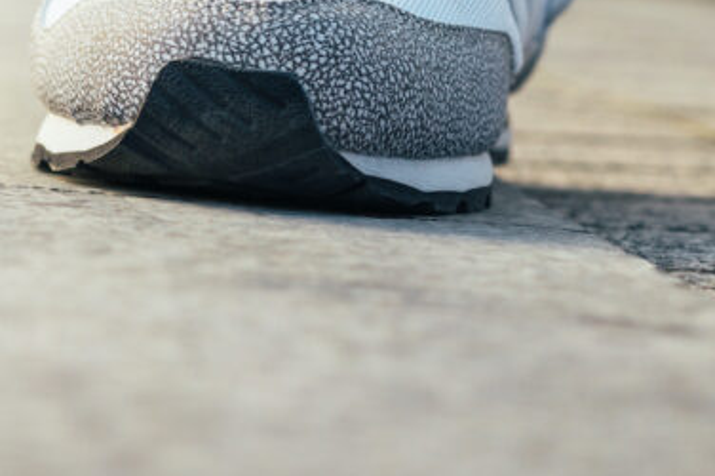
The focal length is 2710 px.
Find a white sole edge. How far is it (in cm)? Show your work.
Pixel: (367, 164)
Endpoints: (37, 134), (493, 176)
Size in pixels = √((493 - 37)² + (176 - 134)²) = 458 px
Physical size ≈ 10.1 cm
Distance = focal length · physical size / size in pixels = 2710 · 10.1 / 458 = 59.8 cm
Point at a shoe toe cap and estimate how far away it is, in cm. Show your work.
Pixel: (303, 42)
Endpoints: (33, 39), (508, 88)
Size in pixels = √((508 - 33)² + (88 - 39)²) = 478 px
Physical size ≈ 10.4 cm
Distance = focal length · physical size / size in pixels = 2710 · 10.4 / 478 = 59.0 cm
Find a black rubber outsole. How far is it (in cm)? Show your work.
Pixel: (246, 149)
Endpoints: (37, 145), (489, 195)
Size in pixels = √((489 - 37)² + (195 - 145)²) = 455 px
Physical size ≈ 9.7 cm
Distance = focal length · physical size / size in pixels = 2710 · 9.7 / 455 = 57.8 cm
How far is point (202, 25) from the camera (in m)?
0.585
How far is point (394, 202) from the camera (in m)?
0.585
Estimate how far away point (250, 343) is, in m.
0.439
